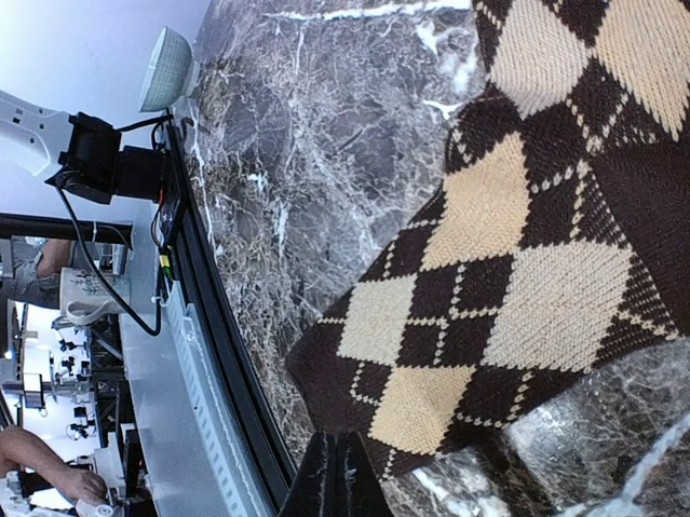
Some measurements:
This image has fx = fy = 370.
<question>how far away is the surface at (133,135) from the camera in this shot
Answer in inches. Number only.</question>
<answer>21.1</answer>
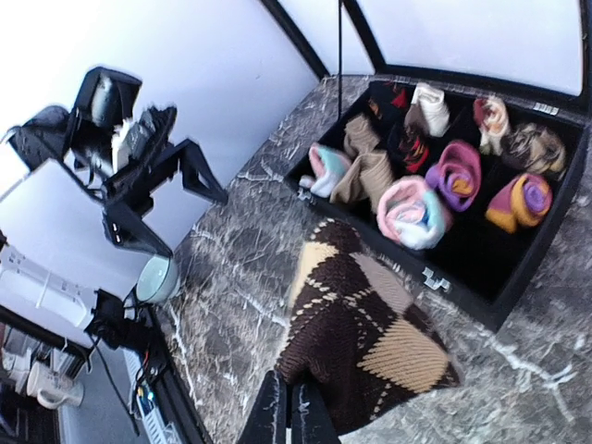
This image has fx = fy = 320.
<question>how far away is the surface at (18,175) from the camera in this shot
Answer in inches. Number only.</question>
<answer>11.4</answer>
